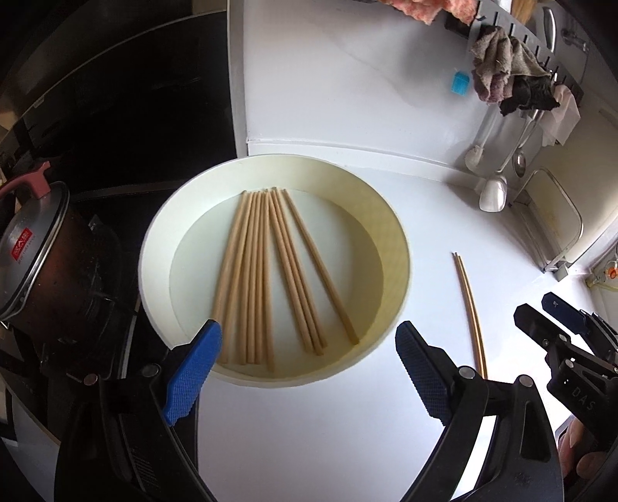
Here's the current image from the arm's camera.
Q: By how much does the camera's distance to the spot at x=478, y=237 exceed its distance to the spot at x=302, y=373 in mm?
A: 168 mm farther.
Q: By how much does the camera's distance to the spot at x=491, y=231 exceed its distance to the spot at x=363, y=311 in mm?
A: 140 mm farther.
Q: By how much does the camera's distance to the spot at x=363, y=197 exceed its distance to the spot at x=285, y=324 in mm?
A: 63 mm farther.
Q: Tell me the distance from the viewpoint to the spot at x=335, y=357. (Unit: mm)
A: Looks like 215 mm.
